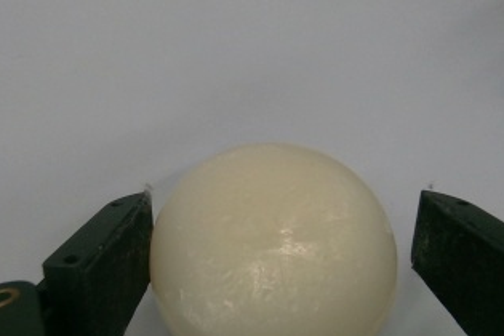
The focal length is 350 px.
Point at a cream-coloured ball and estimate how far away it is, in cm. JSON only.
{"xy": [274, 248], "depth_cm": 8.4}
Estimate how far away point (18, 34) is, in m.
0.175
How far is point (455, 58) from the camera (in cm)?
17.0
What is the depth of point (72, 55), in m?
0.169
